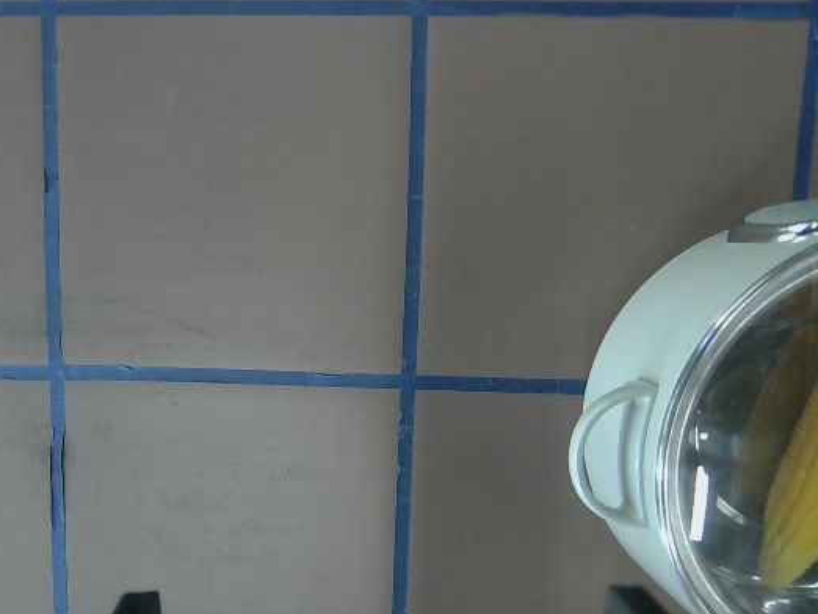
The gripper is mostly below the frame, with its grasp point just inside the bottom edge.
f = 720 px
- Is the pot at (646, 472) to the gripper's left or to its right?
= right
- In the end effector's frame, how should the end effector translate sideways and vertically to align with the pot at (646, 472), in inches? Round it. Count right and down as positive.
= [6, 1]
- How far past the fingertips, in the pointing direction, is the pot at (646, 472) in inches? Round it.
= 7
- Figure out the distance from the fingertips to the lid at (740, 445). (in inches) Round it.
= 14
